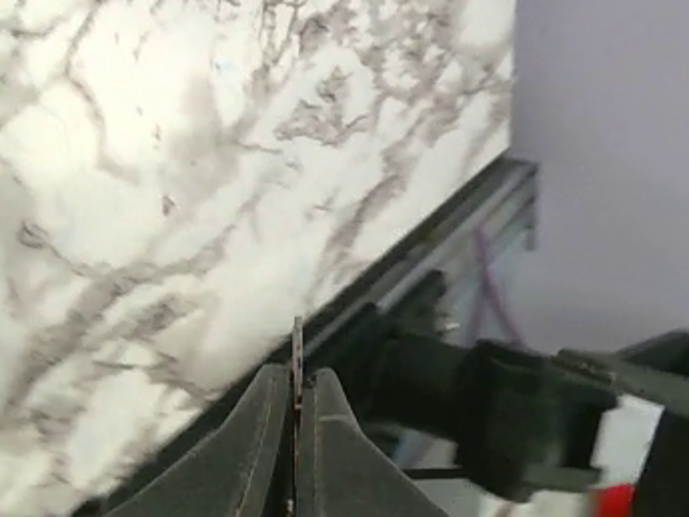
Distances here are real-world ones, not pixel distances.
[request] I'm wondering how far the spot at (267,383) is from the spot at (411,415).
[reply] 38.2 centimetres
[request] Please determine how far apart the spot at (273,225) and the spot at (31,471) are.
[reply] 16.8 centimetres
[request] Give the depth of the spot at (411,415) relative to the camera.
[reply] 50.3 centimetres
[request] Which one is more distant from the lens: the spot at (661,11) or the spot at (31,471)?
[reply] the spot at (661,11)
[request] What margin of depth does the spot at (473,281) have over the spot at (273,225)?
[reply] 27.0 centimetres
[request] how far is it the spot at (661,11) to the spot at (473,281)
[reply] 25.9 centimetres
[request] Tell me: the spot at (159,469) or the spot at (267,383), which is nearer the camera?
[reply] the spot at (267,383)
